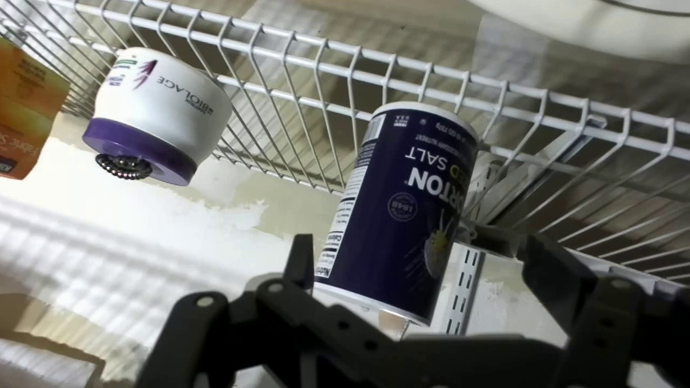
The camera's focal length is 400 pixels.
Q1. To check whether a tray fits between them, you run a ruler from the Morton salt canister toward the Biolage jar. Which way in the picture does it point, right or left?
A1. left

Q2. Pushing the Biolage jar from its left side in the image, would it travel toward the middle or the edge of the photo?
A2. the middle

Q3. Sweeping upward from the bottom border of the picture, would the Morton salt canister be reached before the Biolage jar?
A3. yes

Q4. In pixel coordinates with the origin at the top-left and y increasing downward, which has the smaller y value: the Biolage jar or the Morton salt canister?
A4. the Biolage jar

